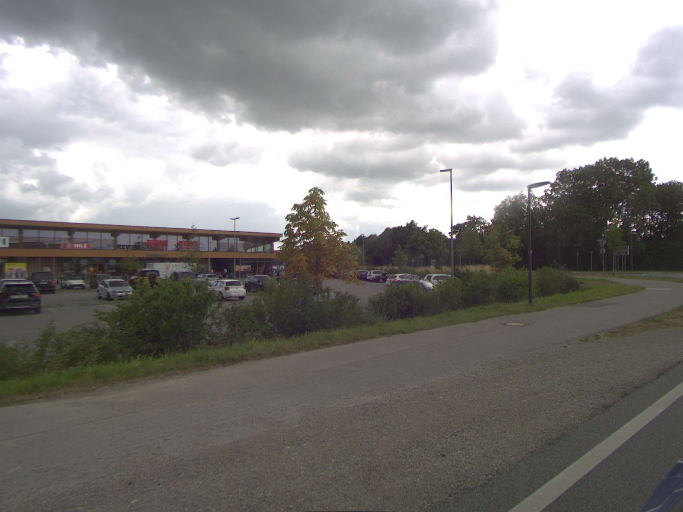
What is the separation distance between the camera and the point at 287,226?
52.1ft

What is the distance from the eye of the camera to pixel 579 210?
60619 millimetres

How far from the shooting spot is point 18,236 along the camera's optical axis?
5884 cm

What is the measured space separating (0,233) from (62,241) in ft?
35.2

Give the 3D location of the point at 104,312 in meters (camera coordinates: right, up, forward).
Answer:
(-5.86, -1.34, 10.65)

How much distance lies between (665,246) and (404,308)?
58983mm

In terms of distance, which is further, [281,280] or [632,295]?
[632,295]

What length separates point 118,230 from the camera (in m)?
66.9

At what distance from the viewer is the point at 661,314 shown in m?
10.7

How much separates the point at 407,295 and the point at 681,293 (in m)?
11.7

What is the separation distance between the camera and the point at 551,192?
6700cm

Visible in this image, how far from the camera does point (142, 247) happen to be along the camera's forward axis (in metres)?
67.8

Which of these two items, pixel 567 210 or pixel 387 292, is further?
pixel 567 210

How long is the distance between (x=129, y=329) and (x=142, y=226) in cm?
6282

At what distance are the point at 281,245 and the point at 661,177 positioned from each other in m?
66.3

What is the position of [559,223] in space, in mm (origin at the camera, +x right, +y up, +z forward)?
(34073, 4829, 65333)

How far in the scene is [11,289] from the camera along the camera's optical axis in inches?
857

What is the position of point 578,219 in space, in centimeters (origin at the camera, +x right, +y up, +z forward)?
(3515, 516, 6203)

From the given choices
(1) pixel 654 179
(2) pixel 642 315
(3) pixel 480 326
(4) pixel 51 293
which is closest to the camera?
(3) pixel 480 326

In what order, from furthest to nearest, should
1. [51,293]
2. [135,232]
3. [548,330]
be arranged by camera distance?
[135,232] > [51,293] > [548,330]

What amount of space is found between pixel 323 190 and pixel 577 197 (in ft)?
198

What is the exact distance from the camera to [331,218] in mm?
15654
